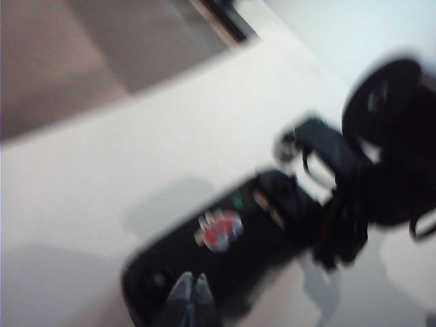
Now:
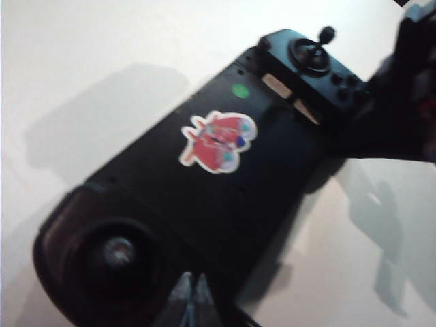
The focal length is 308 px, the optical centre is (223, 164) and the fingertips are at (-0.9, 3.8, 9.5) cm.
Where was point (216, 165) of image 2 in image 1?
[215, 246]
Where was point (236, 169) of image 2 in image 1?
[226, 251]
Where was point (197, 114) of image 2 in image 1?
[209, 213]
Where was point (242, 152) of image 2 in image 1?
[232, 242]
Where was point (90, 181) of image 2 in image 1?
[151, 248]
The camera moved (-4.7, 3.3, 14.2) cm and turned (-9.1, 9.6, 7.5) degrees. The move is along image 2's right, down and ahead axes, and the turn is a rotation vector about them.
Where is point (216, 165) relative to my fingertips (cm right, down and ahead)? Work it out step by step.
Match in image 1: (215, 246)
Lens distortion: small
Without the rotation = (215, 246) rotated by (9.1, -9.6, -7.5) degrees = (171, 200)
Shift in x = 171 − 216 = -45 px
Pixels from centre = 171 − 223 = -52 px
Depth = (focal length × move right − pixels from centre × move ahead) / shift = (308 × (-4.7) − (-52) × 14.2) / (-45) = (-1447.6 − (-738.4)) / (-45) = -709.2 / (-45) = 15.8 cm
Right of the camera = (x − centre x) × depth / focal length = (216 − 223) × 15.8 / 308 = -0.4 cm
Down from the camera = (y − centre y) × depth / focal length = (165 − 164) × 15.8 / 308 = 0.1 cm
Offset = (right, down, depth) − fingertips = (-0.4, 0.1, 15.8) − (-0.9, 3.8, 9.5) = (0.5, -3.7, 6.3) cm
Would closing now pinch that exact spot? no
